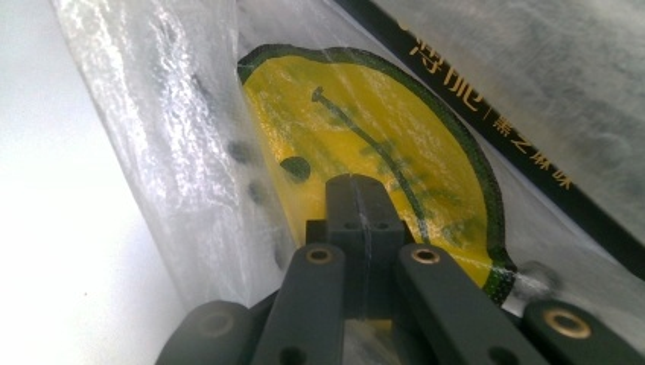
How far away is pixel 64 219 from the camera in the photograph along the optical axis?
114 millimetres

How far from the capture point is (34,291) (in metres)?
0.104

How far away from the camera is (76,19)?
0.489ft

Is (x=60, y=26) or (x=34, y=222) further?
(x=60, y=26)

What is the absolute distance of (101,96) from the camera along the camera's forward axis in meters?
0.126

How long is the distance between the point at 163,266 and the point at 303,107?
76mm

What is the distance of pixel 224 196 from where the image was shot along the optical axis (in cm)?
11.6

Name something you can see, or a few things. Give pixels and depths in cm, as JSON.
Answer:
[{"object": "yellow smiley", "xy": [365, 130], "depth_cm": 13.0}]

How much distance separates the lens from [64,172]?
122mm

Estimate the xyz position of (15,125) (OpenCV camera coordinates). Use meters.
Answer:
(-0.123, -0.024, 0.133)

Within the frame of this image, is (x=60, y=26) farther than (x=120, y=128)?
Yes

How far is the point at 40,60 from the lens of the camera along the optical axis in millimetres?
148

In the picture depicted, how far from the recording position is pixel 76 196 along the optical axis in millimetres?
118

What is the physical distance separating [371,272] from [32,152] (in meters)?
0.137

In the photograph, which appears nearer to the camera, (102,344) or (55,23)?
(102,344)

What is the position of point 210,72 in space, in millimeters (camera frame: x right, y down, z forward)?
(-47, -47, 140)

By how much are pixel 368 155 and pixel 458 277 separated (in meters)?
0.066

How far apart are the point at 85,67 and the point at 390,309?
0.149 meters
